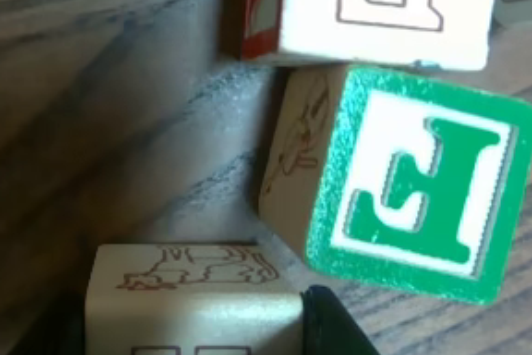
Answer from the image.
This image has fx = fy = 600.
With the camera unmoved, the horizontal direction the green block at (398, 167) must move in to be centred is left.
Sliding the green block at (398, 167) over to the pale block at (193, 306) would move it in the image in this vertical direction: down.
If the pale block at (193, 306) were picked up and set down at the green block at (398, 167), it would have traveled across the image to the right.
